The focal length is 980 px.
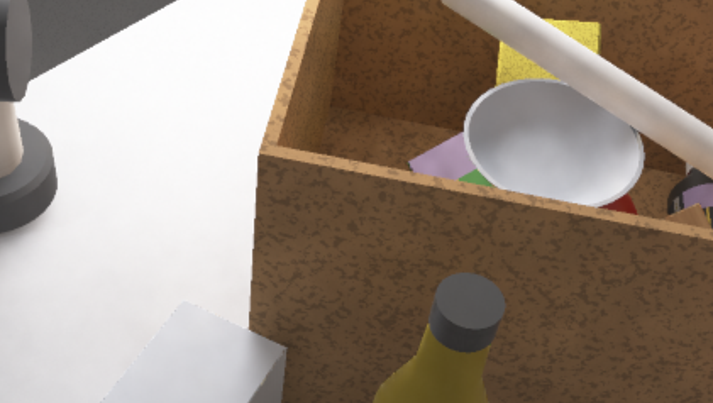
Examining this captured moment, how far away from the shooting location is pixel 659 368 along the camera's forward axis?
0.545m

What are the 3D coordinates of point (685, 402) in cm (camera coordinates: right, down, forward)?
(19.4, 11.9, 56.5)

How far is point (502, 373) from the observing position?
1.869ft

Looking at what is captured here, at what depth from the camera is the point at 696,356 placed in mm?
533

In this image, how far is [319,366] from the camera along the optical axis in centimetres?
59.1

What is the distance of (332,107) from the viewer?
83.0 centimetres

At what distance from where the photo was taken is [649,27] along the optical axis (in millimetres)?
729

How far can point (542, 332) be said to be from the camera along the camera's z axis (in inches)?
21.15

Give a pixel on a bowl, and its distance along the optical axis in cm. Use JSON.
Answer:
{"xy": [552, 143], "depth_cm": 61.9}

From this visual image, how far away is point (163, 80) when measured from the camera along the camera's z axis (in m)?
0.832

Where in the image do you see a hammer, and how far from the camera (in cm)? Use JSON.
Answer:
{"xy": [663, 119], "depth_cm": 58.2}
